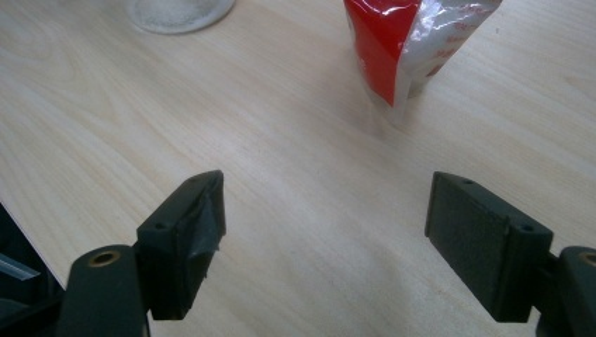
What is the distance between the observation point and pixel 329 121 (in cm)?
16.4

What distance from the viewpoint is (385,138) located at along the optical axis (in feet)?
0.517

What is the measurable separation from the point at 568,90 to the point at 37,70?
31.8cm

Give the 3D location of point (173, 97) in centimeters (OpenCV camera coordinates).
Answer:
(-7.2, -4.1, 17.6)

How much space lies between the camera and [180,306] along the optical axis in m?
0.067

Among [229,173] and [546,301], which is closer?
[546,301]

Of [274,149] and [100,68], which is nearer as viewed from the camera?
[274,149]

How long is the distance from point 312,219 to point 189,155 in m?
0.072

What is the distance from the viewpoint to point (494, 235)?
0.225 ft

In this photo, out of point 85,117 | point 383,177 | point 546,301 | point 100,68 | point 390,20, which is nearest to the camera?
point 546,301

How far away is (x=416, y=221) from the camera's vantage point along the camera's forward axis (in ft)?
0.442

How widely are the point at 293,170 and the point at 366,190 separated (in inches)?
1.42

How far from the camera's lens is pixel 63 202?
0.144m

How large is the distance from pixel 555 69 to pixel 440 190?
15.7 centimetres

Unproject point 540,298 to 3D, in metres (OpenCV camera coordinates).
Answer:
(0.051, 0.028, 0.064)

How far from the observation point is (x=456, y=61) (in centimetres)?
18.6

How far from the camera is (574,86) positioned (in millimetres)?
174

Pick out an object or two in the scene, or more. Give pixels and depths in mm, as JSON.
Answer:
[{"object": "pouch", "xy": [411, 42], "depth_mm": 123}]
